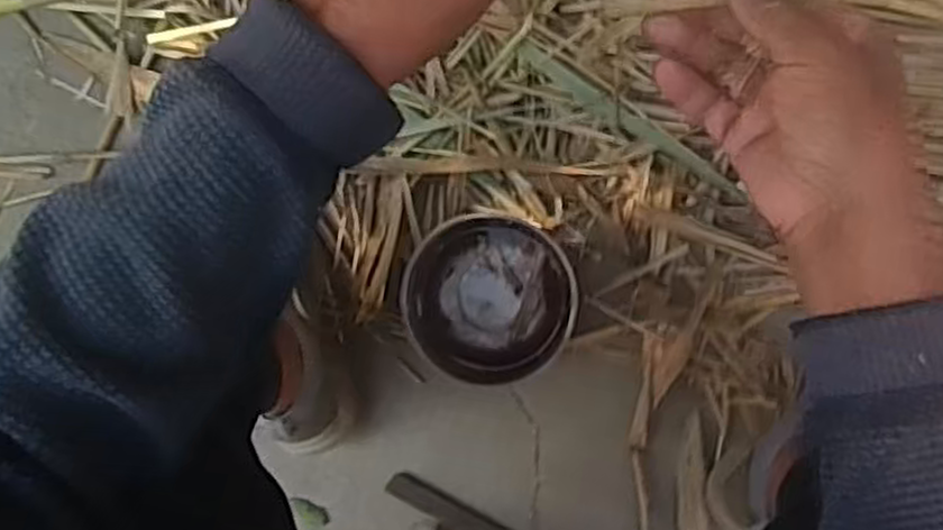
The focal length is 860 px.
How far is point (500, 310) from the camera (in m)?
0.80
